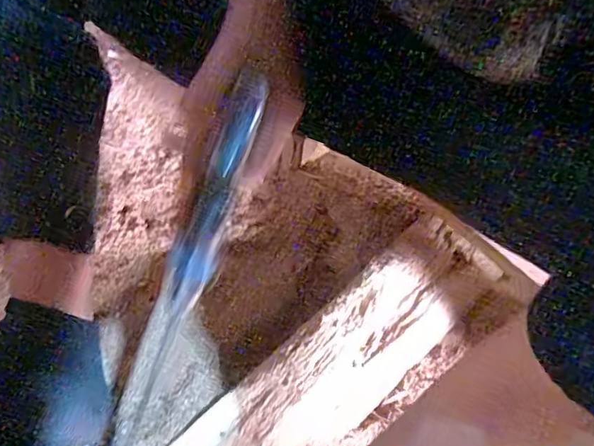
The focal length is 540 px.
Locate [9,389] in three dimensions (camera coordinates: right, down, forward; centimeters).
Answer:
(-24.4, 14.2, 41.2)

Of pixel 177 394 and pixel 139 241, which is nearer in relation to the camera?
pixel 177 394

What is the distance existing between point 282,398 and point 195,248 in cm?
19.9

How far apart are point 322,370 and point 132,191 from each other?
1.055ft

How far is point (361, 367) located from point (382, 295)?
0.256ft

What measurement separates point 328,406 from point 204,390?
11.3 centimetres

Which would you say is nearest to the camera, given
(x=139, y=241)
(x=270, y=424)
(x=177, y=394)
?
(x=270, y=424)

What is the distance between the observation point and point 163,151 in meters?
0.678

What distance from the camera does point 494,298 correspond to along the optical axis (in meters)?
0.573

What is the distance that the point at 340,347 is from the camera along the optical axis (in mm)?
494

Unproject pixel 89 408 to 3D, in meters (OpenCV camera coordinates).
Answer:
(-0.181, 0.163, 0.434)

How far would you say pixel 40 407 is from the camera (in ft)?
1.370

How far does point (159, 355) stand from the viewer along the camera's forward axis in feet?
1.696

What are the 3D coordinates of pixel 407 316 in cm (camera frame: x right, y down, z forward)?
(10.4, 9.4, 53.6)

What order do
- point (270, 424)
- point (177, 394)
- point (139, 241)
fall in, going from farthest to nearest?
point (139, 241) → point (177, 394) → point (270, 424)

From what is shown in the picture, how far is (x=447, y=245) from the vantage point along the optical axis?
0.576 m

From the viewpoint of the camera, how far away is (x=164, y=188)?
2.135 feet

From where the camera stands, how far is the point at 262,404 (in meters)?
0.449

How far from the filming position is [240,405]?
0.446 m

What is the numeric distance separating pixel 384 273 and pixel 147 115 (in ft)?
1.303

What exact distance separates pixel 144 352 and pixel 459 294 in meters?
0.322

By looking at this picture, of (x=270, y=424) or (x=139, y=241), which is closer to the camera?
(x=270, y=424)
